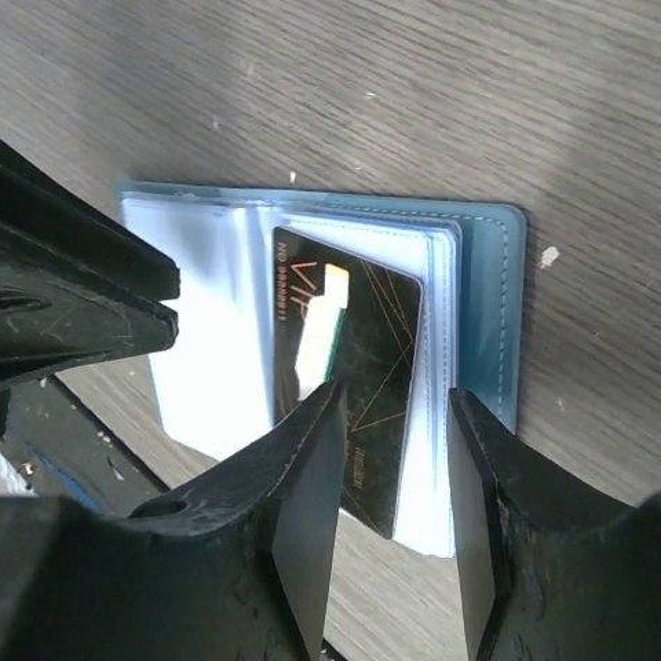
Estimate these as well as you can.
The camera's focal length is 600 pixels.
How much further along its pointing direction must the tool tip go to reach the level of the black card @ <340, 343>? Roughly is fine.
0.02 m
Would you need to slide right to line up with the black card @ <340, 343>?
no
